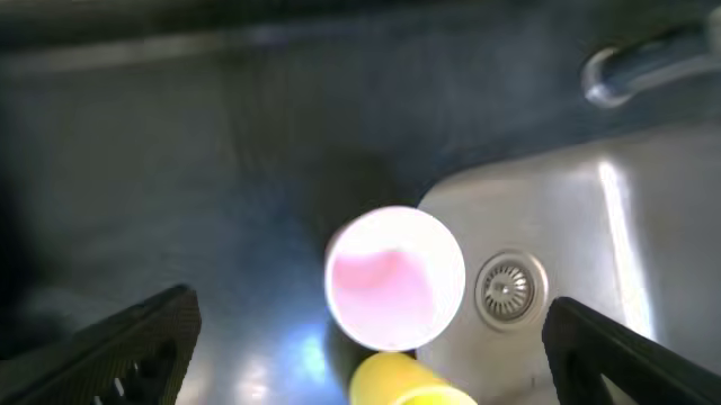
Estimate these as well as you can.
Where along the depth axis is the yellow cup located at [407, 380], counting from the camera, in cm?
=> 22.1 cm
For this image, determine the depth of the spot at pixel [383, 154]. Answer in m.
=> 0.288 m
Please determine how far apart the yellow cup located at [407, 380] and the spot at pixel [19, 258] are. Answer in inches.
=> 9.7 in
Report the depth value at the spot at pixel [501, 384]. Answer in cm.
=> 31.1 cm
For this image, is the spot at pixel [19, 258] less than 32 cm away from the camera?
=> Yes
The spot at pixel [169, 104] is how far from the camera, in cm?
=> 24.5 cm
